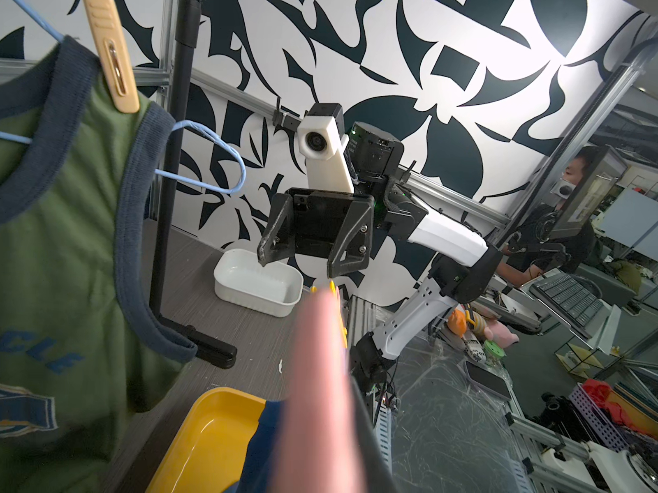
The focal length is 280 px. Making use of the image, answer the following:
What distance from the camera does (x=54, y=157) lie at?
6.74 inches

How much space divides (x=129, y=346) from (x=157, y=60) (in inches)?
27.13

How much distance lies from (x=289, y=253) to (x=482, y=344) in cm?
97.1

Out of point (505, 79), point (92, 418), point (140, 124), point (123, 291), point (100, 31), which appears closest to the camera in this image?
point (100, 31)

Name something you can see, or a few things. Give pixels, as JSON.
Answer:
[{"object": "pink hanger", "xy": [321, 383]}]

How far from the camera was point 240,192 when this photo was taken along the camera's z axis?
2.835 ft

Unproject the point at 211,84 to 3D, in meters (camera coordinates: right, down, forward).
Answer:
(-0.303, -0.395, 0.698)

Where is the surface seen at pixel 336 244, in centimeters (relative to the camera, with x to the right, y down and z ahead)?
(0.7, -0.2, 24.1)

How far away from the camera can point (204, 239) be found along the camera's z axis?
0.968 m

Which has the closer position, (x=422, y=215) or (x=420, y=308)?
(x=422, y=215)

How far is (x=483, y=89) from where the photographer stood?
2.160 feet

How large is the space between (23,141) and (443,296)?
59.4 cm

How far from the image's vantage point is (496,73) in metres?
0.641

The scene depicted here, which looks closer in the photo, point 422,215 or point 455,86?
point 422,215

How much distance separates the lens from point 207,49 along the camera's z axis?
2.248 ft

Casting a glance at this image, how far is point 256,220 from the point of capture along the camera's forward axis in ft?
2.954

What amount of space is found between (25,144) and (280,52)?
63.8cm

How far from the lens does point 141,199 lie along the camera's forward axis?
0.204 meters
